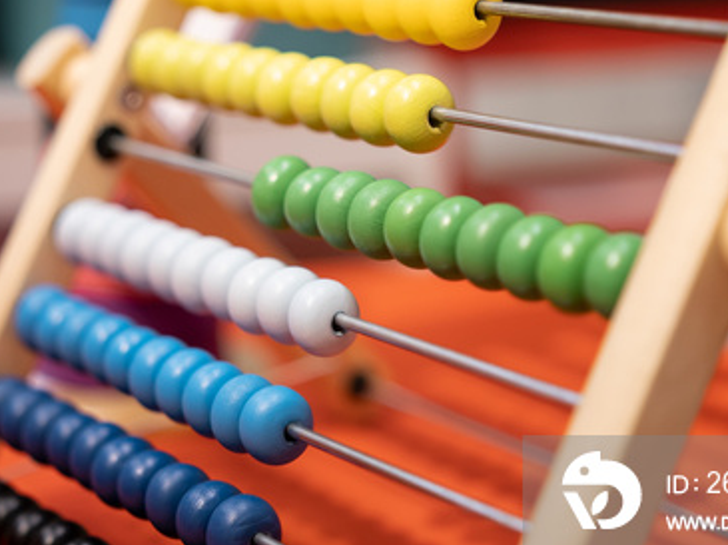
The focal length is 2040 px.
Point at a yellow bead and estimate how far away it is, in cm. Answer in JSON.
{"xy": [463, 8], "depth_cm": 50.5}
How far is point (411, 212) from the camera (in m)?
0.49
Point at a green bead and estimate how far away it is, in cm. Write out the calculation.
Pixel: (525, 254)
Endpoints: (513, 294), (537, 216)
Span in pixels = sqrt((537 - 513)^2 + (294 - 216)^2) = 82 px
Actual span: about 1.9 cm
Depth = focal length * actual span / span in pixels = 2040 * 1.9 / 82 = 47.3 cm
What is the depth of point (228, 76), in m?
0.57
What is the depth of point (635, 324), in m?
0.43
